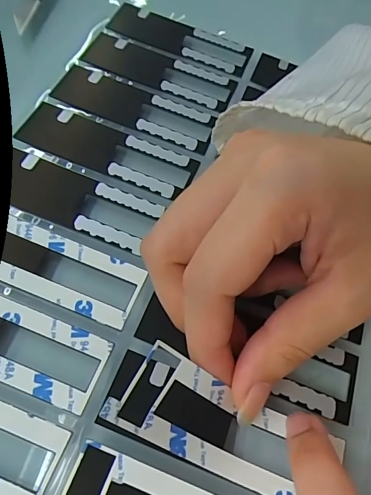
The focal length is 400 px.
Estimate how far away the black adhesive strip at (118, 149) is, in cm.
19.3
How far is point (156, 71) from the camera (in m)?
0.22
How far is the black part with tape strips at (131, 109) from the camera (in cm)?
21.0
